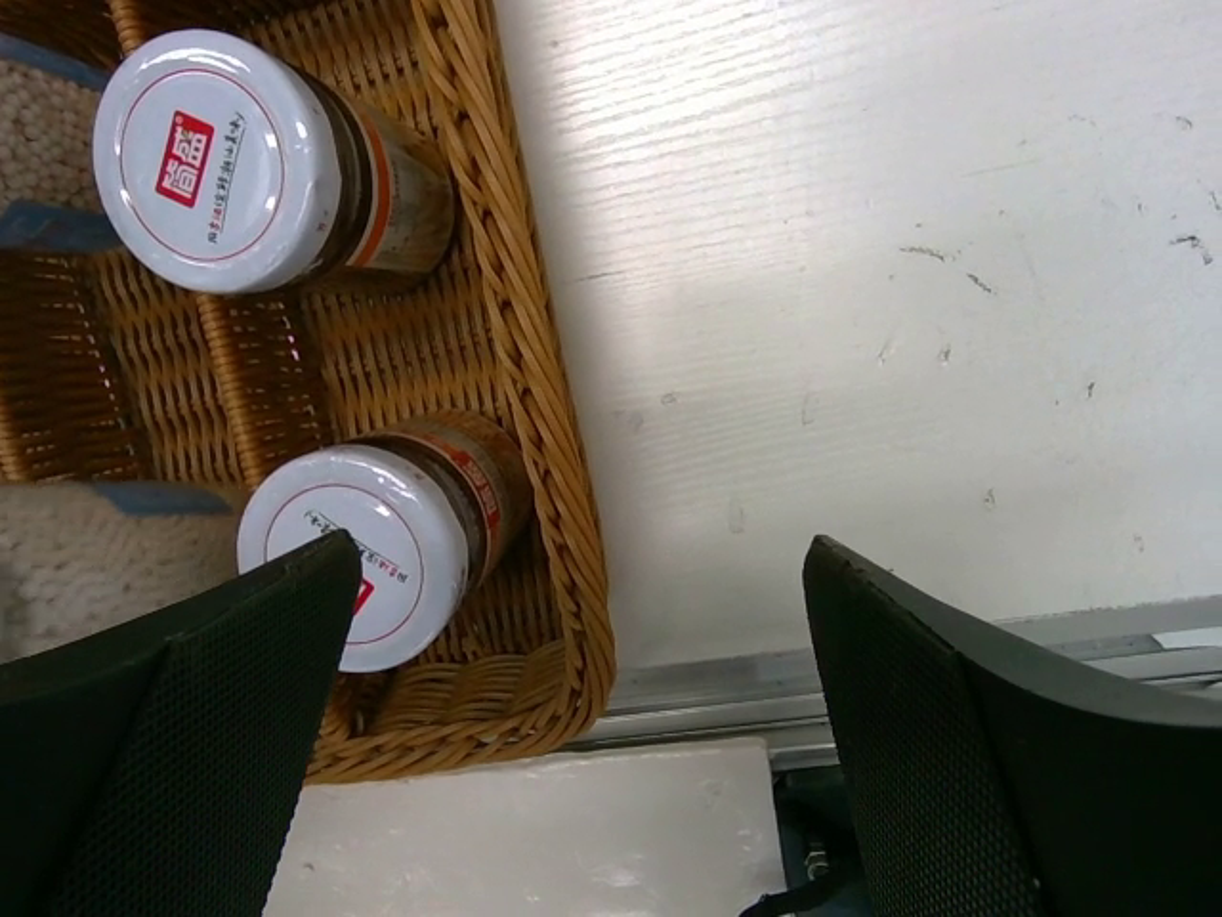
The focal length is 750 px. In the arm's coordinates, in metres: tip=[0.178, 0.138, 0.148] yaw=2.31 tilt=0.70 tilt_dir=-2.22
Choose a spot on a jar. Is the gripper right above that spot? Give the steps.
Jar: at (249, 180)
Going straight down, the gripper lands at: (649, 441)
Error right in the image ~ -0.089 m
Error up in the image ~ 0.078 m
Image right, in the arm's axes = (cos(yaw), sin(yaw)) = (cos(2.31), sin(2.31)) = (-0.674, 0.739)
Image up, in the arm's axes = (-sin(yaw), cos(yaw)) = (-0.739, -0.674)
Move = error right * image right + error up * image up = -0.089 * (-0.674, 0.739) + 0.078 * (-0.739, -0.674) = (0.002, -0.118) m
New position = tip + move = (0.178, 0.138) + (0.002, -0.118) = (0.180, 0.020) m
Length of the move = sqrt(0.002**2 + (-0.118)**2) = 0.118 m
Lined up (within 0.02 m)? 0.118 >= 0.02, so no
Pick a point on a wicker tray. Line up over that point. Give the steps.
Wicker tray: at (134, 377)
Going straight down, the gripper lands at: (649, 441)
Error right in the image ~ -0.207 m
Error up in the image ~ 0.021 m
Image right, in the arm's axes = (cos(yaw), sin(yaw)) = (cos(2.31), sin(2.31)) = (-0.674, 0.739)
Image up, in the arm's axes = (-sin(yaw), cos(yaw)) = (-0.739, -0.674)
Move = error right * image right + error up * image up = -0.207 * (-0.674, 0.739) + 0.021 * (-0.739, -0.674) = (0.124, -0.167) m
New position = tip + move = (0.178, 0.138) + (0.124, -0.167) = (0.302, -0.029) m
Length of the move = sqrt(0.124**2 + (-0.167)**2) = 0.208 m
Lined up before moving (within 0.02 m)? 0.208 >= 0.02, so no
